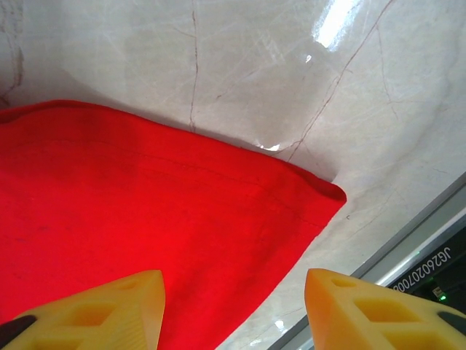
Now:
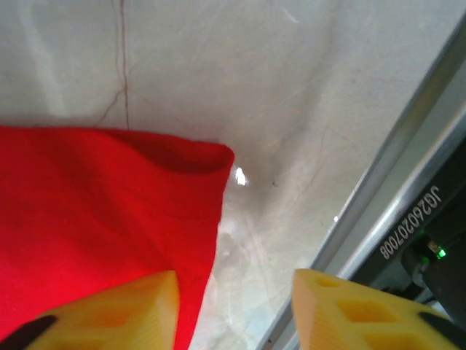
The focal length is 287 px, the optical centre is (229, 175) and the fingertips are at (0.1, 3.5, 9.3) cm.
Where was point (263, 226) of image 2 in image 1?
[325, 245]
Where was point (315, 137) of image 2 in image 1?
[386, 194]
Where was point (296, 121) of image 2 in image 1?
[380, 181]
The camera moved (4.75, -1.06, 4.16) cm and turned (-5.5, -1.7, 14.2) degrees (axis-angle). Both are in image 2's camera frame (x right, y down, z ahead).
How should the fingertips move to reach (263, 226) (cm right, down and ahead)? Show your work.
In image 1: (325, 245)
Lens distortion: small
Corrected for the turn = (325, 245) rotated by (5.5, 1.7, -14.2) degrees = (344, 191)
Parallax in x = 344 - 263 = 81 px
Pixels from centre = 344 - 229 = 115 px
Depth = (focal length * move right - pixels from centre * move ahead) / parallax = (287 * 4.75 - 115 * 4.16) / 81 = (1363.25 - 478.4) / 81 = 884.85 / 81 = 10.9 cm
Right of the camera = (x - centre x) * depth / focal length = (263 - 229) * 10.9 / 287 = 1.3 cm
Down from the camera = (y - centre y) * depth / focal length = (226 - 175) * 10.9 / 287 = 1.9 cm
Offset = (right, down, depth) - fingertips = (1.3, 1.9, 10.9) - (0.1, 3.5, 9.3) = (1.2, -1.6, 1.6) cm
If I closed now, would that point be between the fingertips? no
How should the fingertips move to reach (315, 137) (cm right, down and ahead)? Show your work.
In image 1: (386, 194)
Lens distortion: small
Corrected for the turn = (386, 194) rotated by (5.5, 1.7, -14.2) degrees = (394, 126)
Parallax in x = 394 - 315 = 79 px
Pixels from centre = 394 - 229 = 165 px
Depth = (focal length * move right - pixels from centre * move ahead) / parallax = (287 * 4.75 - 165 * 4.16) / 79 = (1363.25 - 686.4) / 79 = 676.85 / 79 = 8.6 cm
Right of the camera = (x - centre x) * depth / focal length = (315 - 229) * 8.6 / 287 = 2.6 cm
Down from the camera = (y - centre y) * depth / focal length = (137 - 175) * 8.6 / 287 = -1.1 cm
Offset = (right, down, depth) - fingertips = (2.6, -1.1, 8.6) - (0.1, 3.5, 9.3) = (2.5, -4.6, -0.7) cm
If I closed now, would that point be between the fingertips? no
